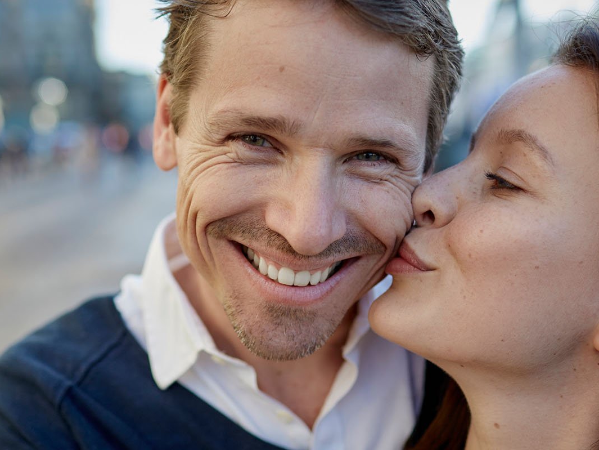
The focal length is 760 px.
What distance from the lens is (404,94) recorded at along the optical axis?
1853 millimetres

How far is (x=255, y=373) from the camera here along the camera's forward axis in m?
2.06

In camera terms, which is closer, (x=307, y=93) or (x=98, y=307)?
(x=307, y=93)

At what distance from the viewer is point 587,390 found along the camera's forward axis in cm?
197

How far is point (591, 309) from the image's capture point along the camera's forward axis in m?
1.85

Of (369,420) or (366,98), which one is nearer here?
(366,98)

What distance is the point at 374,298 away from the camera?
2.38m

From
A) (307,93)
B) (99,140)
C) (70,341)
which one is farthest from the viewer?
(99,140)

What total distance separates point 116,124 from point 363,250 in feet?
122

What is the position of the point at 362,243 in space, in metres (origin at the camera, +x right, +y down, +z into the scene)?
(0.16, 0.05, 1.92)

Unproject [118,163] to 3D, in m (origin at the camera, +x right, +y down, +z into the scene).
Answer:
(-8.91, -3.05, 36.92)

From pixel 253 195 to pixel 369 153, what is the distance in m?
0.31

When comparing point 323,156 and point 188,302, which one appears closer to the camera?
point 323,156

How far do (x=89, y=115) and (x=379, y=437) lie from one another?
7221cm

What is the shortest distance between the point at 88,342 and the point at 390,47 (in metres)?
1.11

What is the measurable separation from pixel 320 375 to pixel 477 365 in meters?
0.52

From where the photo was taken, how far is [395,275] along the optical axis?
2.03m

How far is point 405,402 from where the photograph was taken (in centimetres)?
229

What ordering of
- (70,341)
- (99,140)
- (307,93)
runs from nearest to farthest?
(307,93) < (70,341) < (99,140)

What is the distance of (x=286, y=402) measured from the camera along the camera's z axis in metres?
2.19

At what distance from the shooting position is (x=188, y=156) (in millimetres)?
1967

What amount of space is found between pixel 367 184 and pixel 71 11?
72394 mm

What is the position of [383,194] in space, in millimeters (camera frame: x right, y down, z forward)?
(210, -78, 1921)
